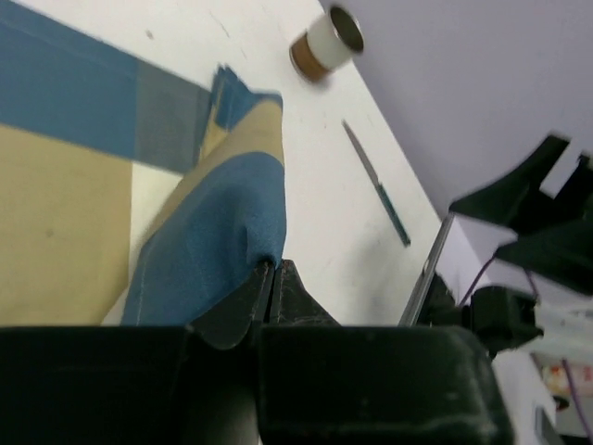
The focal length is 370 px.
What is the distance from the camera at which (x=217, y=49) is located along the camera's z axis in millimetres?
432

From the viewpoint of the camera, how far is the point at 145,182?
32.4 cm

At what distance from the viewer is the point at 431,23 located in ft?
2.015

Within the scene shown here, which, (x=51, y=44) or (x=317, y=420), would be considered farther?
(x=51, y=44)

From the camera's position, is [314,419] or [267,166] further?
[267,166]

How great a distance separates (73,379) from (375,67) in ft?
2.478

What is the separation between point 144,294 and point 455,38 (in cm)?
63.9

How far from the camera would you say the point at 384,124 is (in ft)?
2.248

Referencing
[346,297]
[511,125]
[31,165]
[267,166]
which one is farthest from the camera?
[511,125]

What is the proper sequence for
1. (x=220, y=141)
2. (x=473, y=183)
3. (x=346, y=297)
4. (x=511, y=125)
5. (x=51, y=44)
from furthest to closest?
(x=473, y=183) > (x=511, y=125) > (x=346, y=297) > (x=220, y=141) > (x=51, y=44)

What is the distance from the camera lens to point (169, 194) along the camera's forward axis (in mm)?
336

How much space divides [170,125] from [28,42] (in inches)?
4.93

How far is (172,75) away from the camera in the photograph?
37.6 cm

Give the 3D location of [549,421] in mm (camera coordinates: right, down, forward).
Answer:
(631, 473, 872)

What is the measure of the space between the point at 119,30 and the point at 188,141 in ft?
0.400

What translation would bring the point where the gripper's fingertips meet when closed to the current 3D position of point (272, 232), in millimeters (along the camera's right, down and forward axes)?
(-2, -14, 13)

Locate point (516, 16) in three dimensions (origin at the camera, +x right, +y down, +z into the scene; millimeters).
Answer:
(352, -325, 558)

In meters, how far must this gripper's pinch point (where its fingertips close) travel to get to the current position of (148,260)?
0.145

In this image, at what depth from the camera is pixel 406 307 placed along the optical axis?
568mm

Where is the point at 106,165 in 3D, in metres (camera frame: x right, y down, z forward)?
(-0.154, -0.051, 0.304)

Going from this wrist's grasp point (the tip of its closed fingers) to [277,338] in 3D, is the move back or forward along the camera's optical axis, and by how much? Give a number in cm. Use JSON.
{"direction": "back", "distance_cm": 11.4}

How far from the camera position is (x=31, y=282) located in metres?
0.247

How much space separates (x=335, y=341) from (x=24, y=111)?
33.0 centimetres

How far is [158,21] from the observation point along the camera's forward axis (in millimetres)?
383

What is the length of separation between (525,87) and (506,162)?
0.136 m

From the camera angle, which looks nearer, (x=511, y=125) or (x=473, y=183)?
(x=511, y=125)

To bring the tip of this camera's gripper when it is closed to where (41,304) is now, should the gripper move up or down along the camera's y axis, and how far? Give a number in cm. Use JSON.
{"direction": "down", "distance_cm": 3.7}
